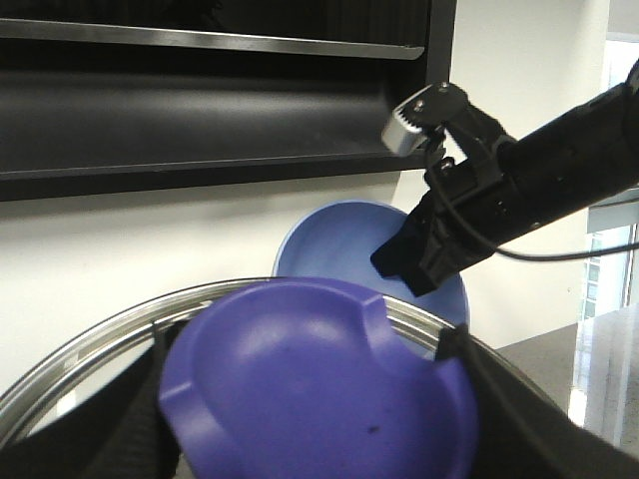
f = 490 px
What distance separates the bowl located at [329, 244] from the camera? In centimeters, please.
I'd estimate 37.1 centimeters.
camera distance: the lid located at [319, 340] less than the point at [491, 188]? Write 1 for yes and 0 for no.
1
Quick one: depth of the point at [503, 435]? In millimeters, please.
Estimated at 78 millimeters.
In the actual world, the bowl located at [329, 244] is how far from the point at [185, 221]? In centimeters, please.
About 20.1 centimeters.
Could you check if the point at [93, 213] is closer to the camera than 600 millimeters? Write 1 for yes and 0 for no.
1
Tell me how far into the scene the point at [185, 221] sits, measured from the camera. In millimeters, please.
Depth: 508 millimeters.
